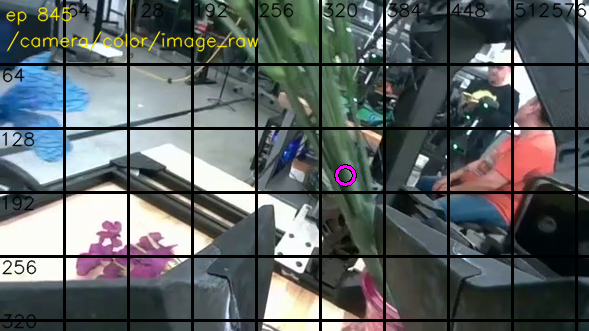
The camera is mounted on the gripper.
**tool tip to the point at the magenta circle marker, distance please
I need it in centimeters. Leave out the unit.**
2.0

